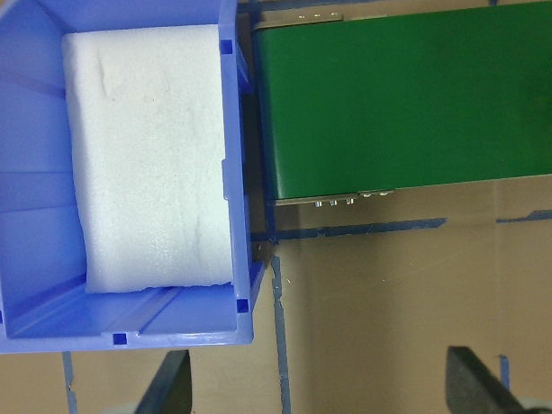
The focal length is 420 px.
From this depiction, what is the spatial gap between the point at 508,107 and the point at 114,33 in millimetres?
382

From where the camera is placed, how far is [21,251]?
1.211 feet

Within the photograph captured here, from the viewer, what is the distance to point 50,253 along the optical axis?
407 mm

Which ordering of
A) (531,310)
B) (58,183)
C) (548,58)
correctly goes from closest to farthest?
(548,58) → (58,183) → (531,310)

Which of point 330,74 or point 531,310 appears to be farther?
point 531,310

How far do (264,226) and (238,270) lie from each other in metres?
0.126

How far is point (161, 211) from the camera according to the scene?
438 mm

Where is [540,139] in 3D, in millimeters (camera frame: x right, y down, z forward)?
(241, -62, 375)

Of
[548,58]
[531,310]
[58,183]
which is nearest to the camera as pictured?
[548,58]

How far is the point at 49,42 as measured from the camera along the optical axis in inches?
16.34

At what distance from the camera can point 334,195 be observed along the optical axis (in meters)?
0.391

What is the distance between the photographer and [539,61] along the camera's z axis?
364mm

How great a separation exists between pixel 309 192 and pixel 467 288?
0.704 ft

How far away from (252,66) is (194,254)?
202mm

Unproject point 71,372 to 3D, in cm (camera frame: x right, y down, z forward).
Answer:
(-23.6, 19.1, 49.0)

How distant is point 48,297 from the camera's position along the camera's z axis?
39.8 centimetres

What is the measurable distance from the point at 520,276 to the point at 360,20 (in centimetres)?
31.8

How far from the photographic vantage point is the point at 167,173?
1.426ft

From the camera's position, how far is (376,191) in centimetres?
38.6

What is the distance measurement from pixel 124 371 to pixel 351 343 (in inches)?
10.29

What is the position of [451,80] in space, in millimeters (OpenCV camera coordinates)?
(159, -115, 376)

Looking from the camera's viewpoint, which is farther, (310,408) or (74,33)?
(310,408)

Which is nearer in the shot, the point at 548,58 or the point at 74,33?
the point at 548,58
